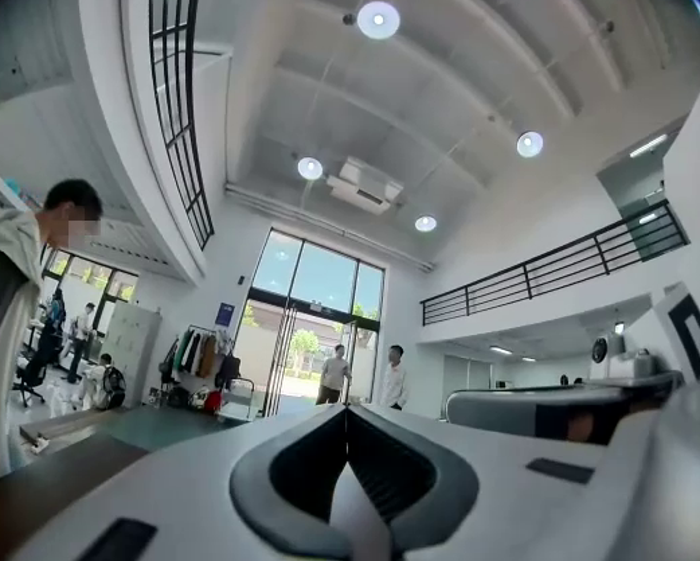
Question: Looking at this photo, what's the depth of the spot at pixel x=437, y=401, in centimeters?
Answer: The spot at pixel x=437, y=401 lies at roughly 496 cm from the camera.

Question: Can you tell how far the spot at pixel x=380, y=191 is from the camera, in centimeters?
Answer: In camera coordinates, the spot at pixel x=380, y=191 has a depth of 442 cm.

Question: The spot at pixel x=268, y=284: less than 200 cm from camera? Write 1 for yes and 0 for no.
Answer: 0

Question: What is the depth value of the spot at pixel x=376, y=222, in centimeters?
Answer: From the look of it, the spot at pixel x=376, y=222 is 596 cm from the camera.

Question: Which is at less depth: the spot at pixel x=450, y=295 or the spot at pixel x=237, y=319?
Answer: Of the spot at pixel x=237, y=319 and the spot at pixel x=450, y=295, the one nearer the lens is the spot at pixel x=237, y=319.

